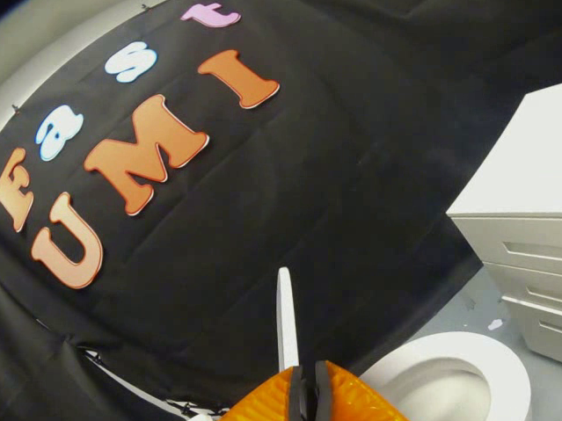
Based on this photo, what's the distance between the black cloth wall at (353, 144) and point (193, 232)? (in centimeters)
67.3 centimeters
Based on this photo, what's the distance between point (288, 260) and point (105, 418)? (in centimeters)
103.7 centimeters
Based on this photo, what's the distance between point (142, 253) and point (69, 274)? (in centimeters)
38.3 centimeters
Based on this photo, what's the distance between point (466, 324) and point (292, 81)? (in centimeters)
126.8 centimeters
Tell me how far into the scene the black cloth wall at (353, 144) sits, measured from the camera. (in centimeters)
101.8 centimeters
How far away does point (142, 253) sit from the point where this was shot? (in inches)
37.2 inches
